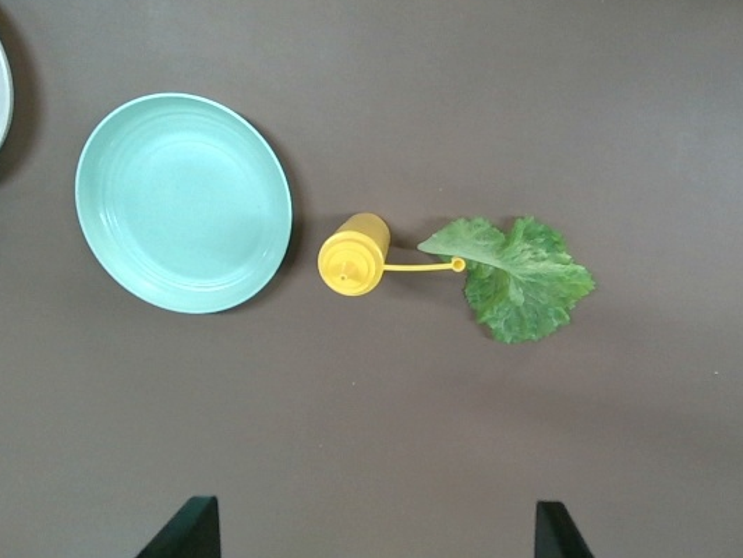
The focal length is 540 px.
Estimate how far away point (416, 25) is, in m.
0.471
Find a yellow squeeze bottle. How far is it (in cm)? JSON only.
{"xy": [353, 265], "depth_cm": 37.8}
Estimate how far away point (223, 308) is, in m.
0.519
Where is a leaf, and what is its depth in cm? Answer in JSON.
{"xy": [523, 286], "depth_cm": 51.8}
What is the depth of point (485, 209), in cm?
51.6
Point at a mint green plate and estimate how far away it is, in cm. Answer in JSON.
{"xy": [183, 194], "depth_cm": 50.8}
